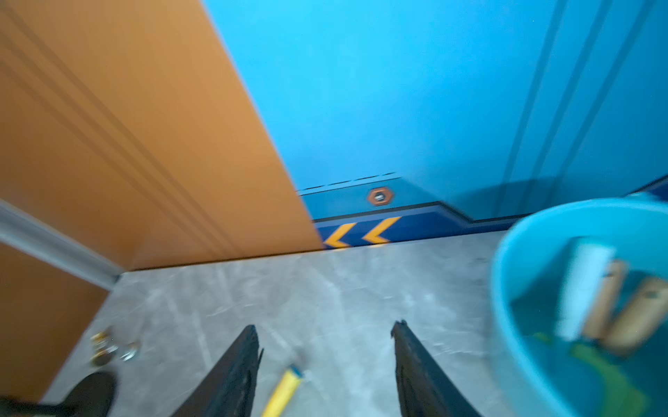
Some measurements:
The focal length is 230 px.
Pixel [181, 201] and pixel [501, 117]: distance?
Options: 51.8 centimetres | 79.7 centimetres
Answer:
51.8 centimetres
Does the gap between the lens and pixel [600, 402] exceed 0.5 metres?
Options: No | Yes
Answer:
No
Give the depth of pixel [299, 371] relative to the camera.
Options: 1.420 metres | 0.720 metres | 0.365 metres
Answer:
0.365 metres
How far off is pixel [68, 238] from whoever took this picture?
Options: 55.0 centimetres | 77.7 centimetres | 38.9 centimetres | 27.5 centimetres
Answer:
55.0 centimetres
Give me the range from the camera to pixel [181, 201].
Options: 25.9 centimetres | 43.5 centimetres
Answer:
43.5 centimetres
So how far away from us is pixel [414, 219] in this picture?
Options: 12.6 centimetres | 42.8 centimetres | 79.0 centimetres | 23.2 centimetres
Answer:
42.8 centimetres
